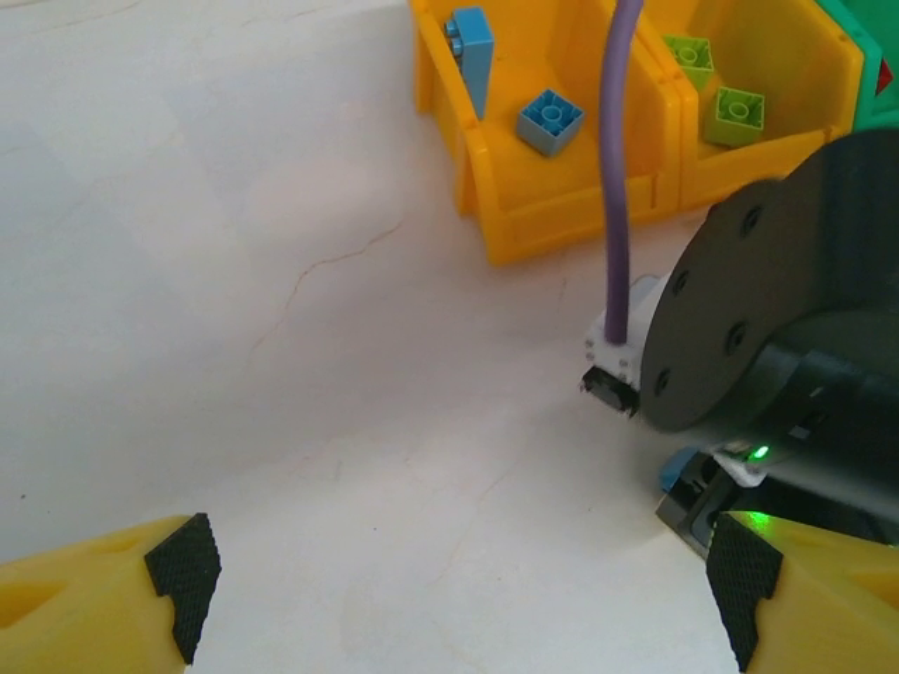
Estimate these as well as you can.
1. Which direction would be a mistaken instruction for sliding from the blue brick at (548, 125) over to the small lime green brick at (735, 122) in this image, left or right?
left
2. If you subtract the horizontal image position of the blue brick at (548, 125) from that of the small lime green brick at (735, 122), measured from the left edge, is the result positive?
yes
